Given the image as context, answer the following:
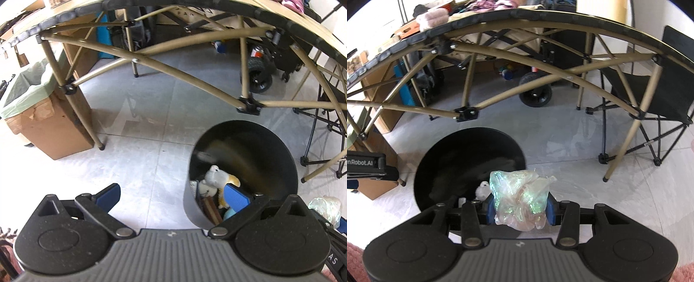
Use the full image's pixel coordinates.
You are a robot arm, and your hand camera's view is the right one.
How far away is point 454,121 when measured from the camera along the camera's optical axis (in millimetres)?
780

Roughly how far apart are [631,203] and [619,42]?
133.3 cm

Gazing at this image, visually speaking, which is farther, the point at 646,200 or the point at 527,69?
the point at 527,69

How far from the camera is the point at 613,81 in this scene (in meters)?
0.461

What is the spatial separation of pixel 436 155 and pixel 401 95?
3.018 feet

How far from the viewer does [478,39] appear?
389mm

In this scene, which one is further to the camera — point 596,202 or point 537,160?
point 537,160

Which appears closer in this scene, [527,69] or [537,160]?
[537,160]

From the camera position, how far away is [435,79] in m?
0.687

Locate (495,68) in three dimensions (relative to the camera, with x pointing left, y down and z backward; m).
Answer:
(0.206, -0.699, -1.137)

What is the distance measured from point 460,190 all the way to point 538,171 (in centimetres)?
28.2

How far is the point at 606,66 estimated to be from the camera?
22.5 cm

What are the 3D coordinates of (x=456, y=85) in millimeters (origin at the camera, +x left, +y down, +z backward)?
(476, -518, -1041)

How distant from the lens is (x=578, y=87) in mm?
929

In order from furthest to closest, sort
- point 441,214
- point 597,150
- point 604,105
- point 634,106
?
1. point 597,150
2. point 604,105
3. point 634,106
4. point 441,214

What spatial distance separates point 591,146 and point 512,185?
1.979 ft

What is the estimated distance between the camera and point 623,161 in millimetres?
581

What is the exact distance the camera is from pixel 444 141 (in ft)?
1.054

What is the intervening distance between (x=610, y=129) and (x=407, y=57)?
3.559 ft

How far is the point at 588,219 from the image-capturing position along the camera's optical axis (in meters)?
0.084

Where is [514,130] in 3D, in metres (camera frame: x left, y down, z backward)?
(0.028, -0.115, -0.711)

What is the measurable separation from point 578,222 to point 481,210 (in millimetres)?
56

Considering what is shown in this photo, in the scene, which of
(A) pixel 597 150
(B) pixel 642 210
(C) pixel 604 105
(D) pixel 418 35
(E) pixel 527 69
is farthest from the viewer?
(E) pixel 527 69
